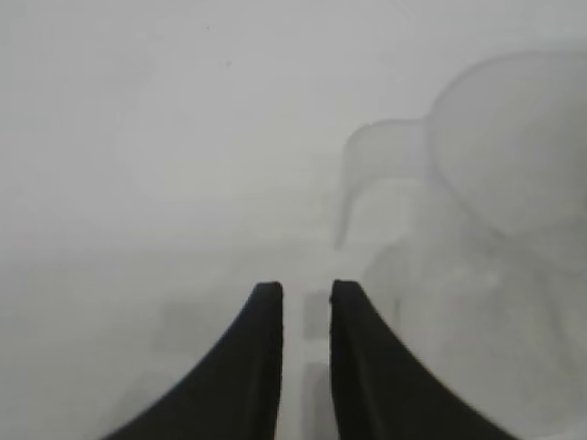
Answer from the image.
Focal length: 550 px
In terms of distance to the camera, between the scoop @ x=514, y=159 and the surface at x=566, y=0 the larger belongs to the surface at x=566, y=0.
Comparing the surface at x=377, y=287 with the surface at x=7, y=53, the object at greater depth is the surface at x=7, y=53.
distance from the scoop @ x=514, y=159 to the surface at x=7, y=53 is roughly twenty-four centimetres
The depth of the surface at x=363, y=402 is eight centimetres.
The surface at x=574, y=300 lies at roughly eighteen centimetres from the camera.
From the look of it, the surface at x=570, y=184 is twenty-two centimetres from the camera.
The depth of the surface at x=525, y=97 is twenty-five centimetres.
